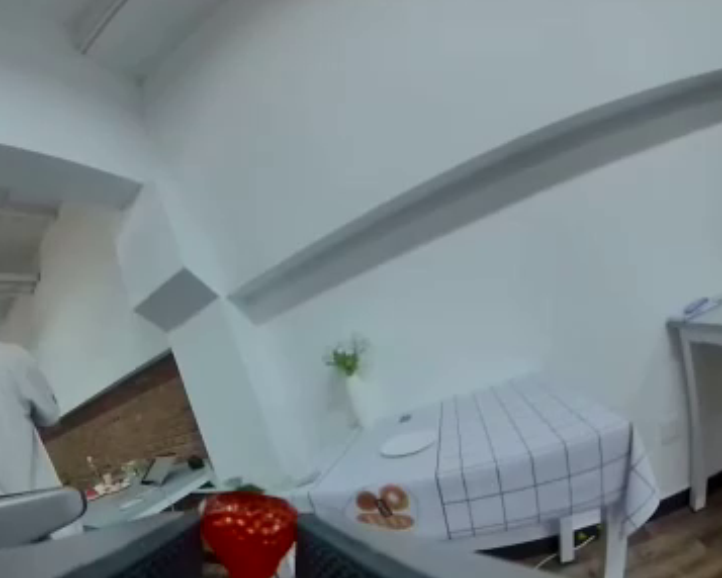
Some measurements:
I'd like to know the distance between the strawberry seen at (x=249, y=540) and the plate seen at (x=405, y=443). 0.802 metres
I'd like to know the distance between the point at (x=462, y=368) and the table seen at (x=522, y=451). 0.605 metres
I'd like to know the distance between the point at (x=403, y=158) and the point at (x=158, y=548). 1.196 metres
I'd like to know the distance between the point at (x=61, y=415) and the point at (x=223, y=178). 2.464 metres
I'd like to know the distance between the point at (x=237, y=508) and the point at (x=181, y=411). 1.806 metres
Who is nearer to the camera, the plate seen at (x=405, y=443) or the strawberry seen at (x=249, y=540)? the strawberry
